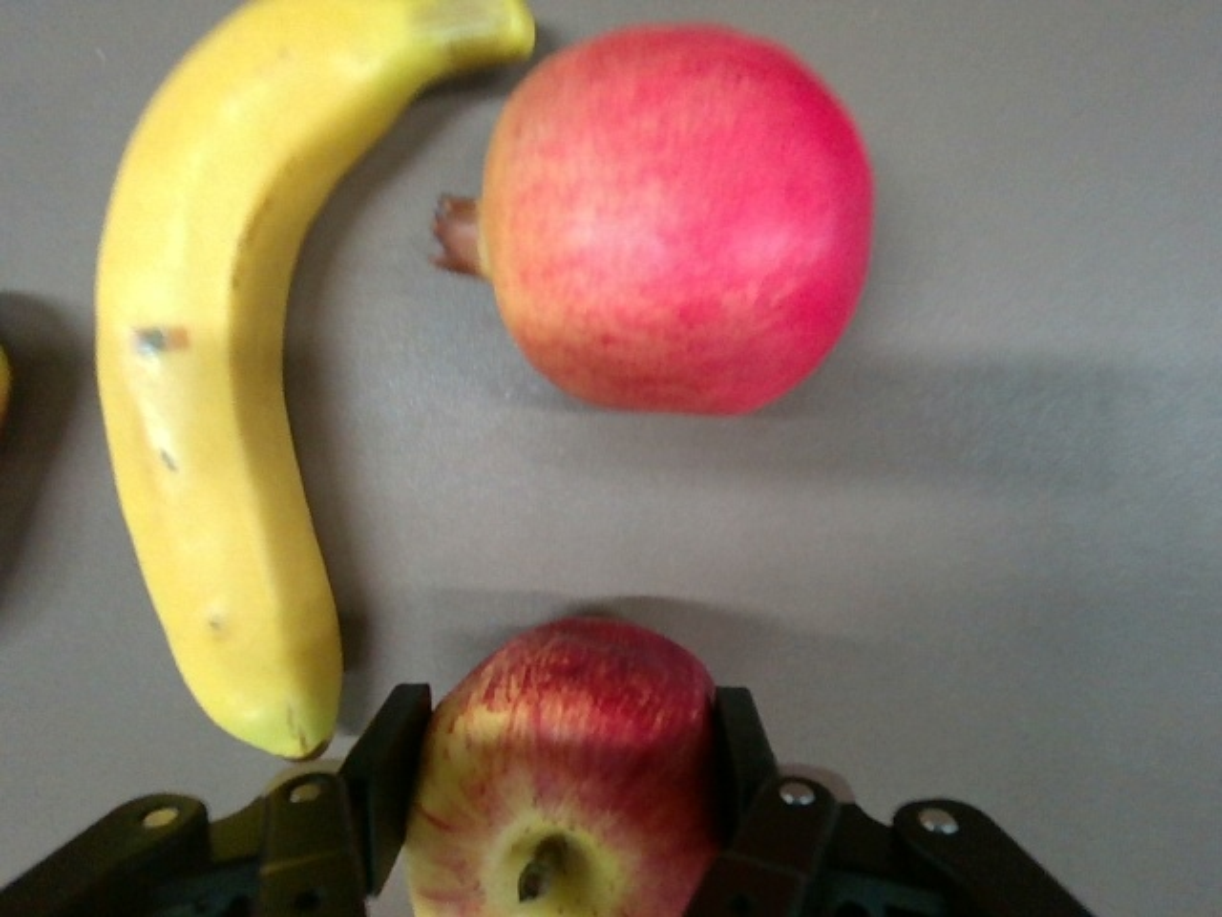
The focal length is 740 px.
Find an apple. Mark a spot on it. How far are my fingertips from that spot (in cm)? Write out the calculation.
Where the fingertips would meet: pixel (570, 746), depth ≈ 16.4 cm
Apple: pixel (566, 801), depth ≈ 12.5 cm
Ahead = object depth - fingertip depth = 12.5 - 16.4 = -3.9 cm
Right of the fingertips ≈ 0.2 cm
Down from the fingertips ≈ -0.5 cm
Straight-line distance = √(ahead² + right² + down²) = √((-3.9)² + 0.2² + (-0.5)²) = 3.9 cm
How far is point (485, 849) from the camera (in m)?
0.127
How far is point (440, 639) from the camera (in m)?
0.200
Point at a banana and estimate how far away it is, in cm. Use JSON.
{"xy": [270, 109], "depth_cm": 15.5}
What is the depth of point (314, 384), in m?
0.198
